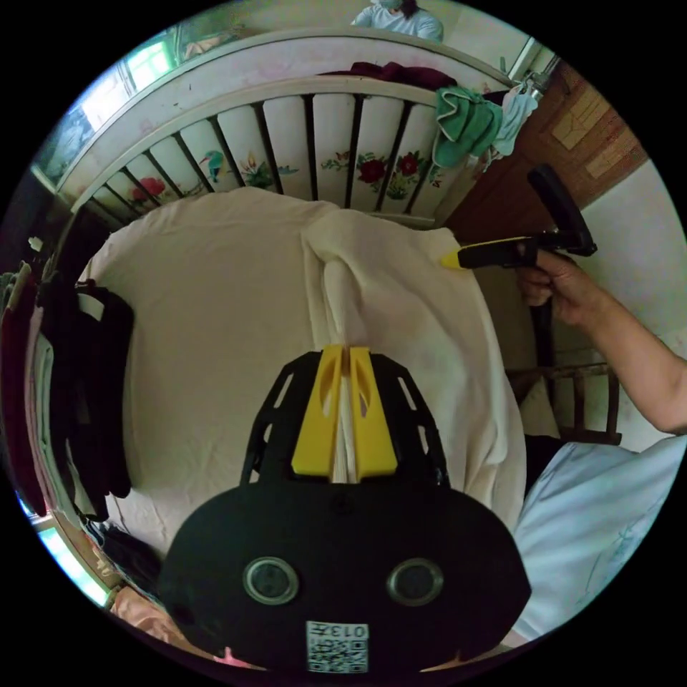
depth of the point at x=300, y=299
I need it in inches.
about 7.0 in
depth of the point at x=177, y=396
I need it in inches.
about 6.4 in
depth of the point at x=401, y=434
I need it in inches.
about 2.8 in
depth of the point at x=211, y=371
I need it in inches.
about 6.6 in
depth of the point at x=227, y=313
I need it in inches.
about 6.9 in
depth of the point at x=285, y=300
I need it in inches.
about 7.0 in
